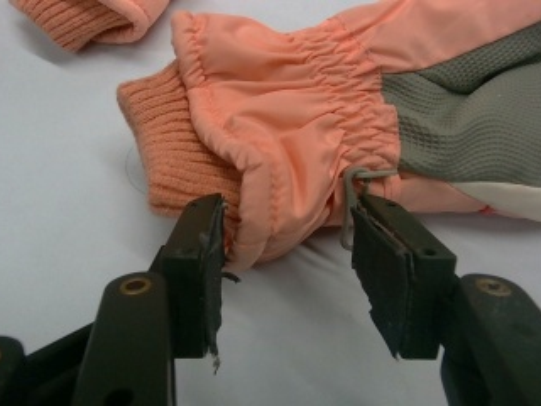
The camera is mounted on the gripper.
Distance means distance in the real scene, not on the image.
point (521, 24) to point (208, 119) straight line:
12 centimeters
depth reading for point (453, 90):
12 centimeters
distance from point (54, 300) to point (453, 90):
16 centimeters
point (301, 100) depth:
10 centimeters
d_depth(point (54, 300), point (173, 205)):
3 centimeters
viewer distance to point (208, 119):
10 centimeters
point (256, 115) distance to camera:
10 centimeters
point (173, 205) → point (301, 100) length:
5 centimeters
